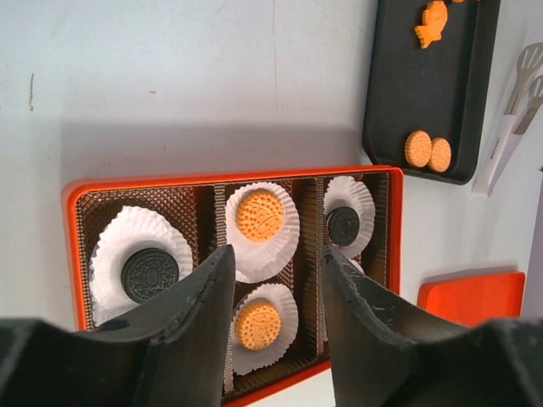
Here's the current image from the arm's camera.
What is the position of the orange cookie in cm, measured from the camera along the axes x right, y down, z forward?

(-2.3, 11.4, 36.6)

